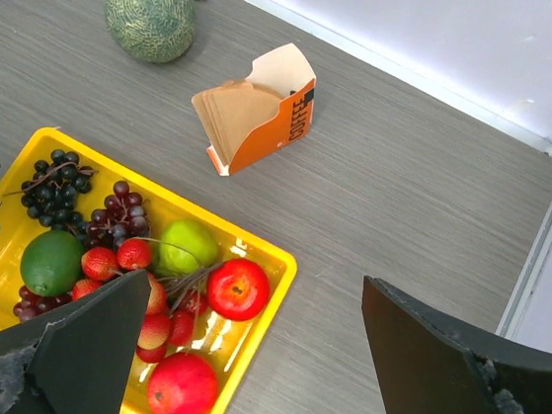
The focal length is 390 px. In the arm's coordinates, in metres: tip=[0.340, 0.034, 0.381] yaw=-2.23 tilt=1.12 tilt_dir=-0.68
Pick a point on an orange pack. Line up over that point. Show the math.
Orange pack: pixel (253, 116)
Going straight down, the gripper lands at: (248, 316)
Gap right in the image ~ 0.003 m
Gap up in the image ~ 0.253 m
Image right, in the arm's axes = (cos(yaw), sin(yaw)) = (cos(-2.23), sin(-2.23)) = (-0.612, -0.790)
Image up, in the arm's axes = (-sin(yaw), cos(yaw)) = (0.790, -0.612)
Move = gap right * image right + gap up * image up = 0.003 * (-0.612, -0.790) + 0.253 * (0.790, -0.612) = (0.198, -0.157) m
Target = tip + move = (0.340, 0.034) + (0.198, -0.157) = (0.538, -0.123) m
Distance to move = sqrt(0.198**2 + (-0.157)**2) = 0.253 m
Lined up before the move (within 0.02 m)? 0.253 >= 0.02, so no
